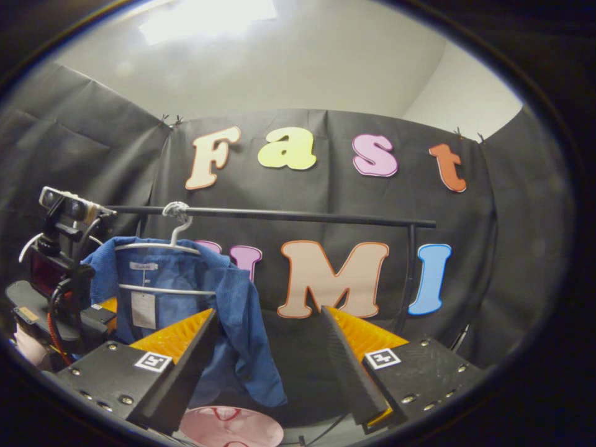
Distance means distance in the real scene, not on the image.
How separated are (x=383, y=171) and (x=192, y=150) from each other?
0.907 metres

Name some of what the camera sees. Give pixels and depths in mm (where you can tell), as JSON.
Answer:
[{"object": "pink laundry hamper", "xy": [231, 428]}, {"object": "jacket", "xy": [179, 292], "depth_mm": 265}]

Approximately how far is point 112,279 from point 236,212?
249 mm

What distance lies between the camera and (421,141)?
789mm

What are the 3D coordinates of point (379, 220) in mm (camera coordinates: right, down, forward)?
(152, -8, 349)

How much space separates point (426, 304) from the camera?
577mm

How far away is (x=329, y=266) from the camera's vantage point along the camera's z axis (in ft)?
1.968

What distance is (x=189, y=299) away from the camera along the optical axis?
27.0cm

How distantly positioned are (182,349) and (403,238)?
0.702 m

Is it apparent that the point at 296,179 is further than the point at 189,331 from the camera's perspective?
Yes

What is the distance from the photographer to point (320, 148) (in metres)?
0.778

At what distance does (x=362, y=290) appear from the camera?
58.2 cm

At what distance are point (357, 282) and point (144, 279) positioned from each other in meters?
0.571

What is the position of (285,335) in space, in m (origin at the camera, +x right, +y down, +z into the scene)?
(-0.030, 0.441, 0.587)

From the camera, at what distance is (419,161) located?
29.62 inches

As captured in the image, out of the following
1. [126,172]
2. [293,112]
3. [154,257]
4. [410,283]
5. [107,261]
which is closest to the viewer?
[107,261]

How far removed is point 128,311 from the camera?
0.208 meters

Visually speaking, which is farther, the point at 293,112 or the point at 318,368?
the point at 293,112
